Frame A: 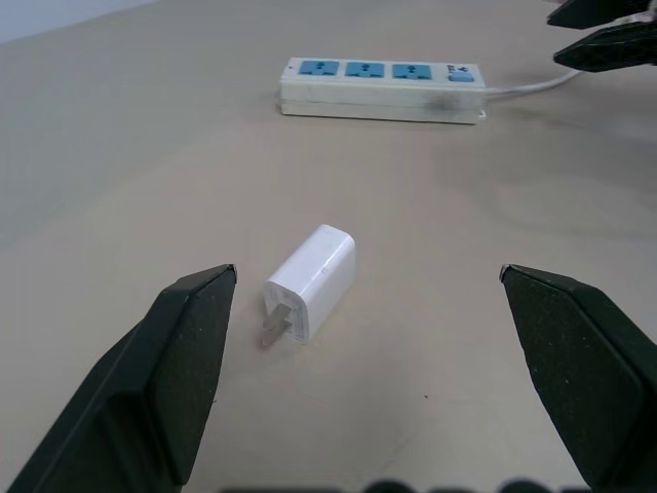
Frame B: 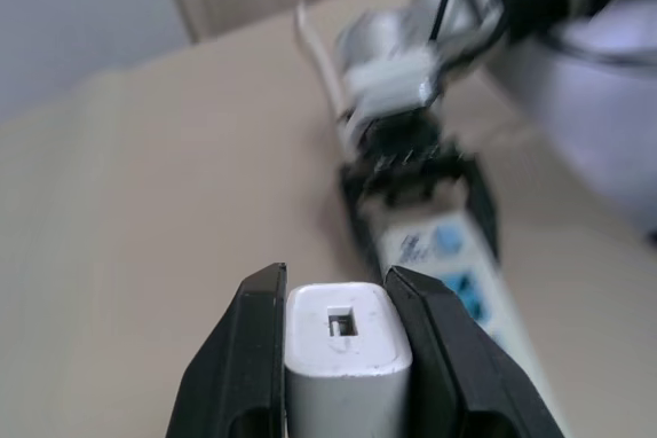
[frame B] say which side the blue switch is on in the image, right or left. Right
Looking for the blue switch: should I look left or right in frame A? Right
